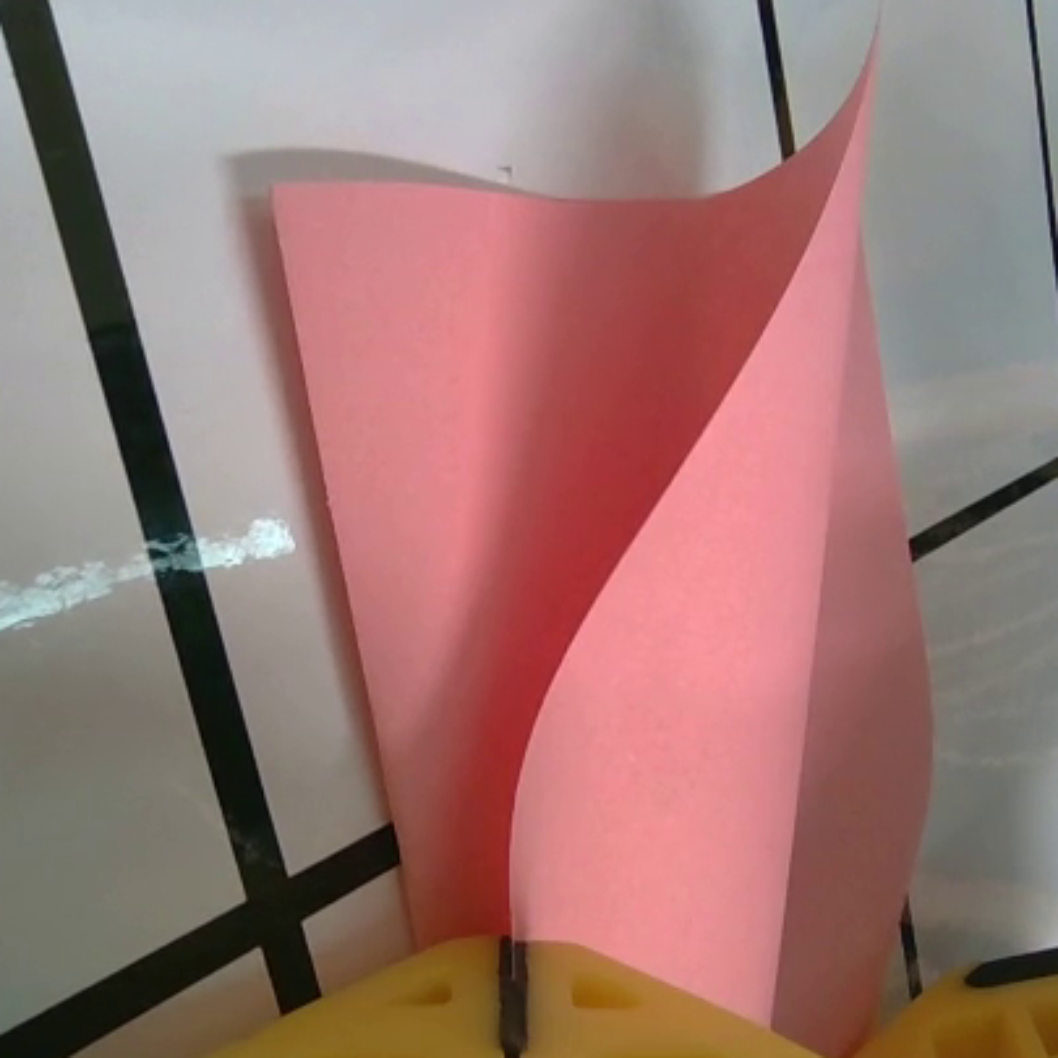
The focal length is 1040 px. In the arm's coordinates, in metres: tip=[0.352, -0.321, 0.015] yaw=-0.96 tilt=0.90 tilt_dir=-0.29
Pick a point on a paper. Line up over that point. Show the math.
Paper: at (599, 416)
Going straight down, the gripper lands at: (470, 979)
Offset right in the picture ≈ 0.010 m
Offset up in the picture ≈ 0.054 m
Picture right, in the arm's axes = (cos(yaw), sin(yaw)) = (cos(-0.96), sin(-0.96)) = (0.574, -0.819)
Picture up, in the arm's axes = (-sin(yaw), cos(yaw)) = (0.819, 0.574)
Move = offset right × picture right + offset up × picture up = 0.010 × (0.574, -0.819) + 0.054 × (0.819, 0.574) = (0.050, 0.023) m
Goal = tip + move = (0.352, -0.321) + (0.050, 0.023) = (0.402, -0.298) m
Distance to move = √(0.050² + 0.023²) = 0.055 m
Lined up before the move (within 0.02 m)? 0.055 ≥ 0.02, so no
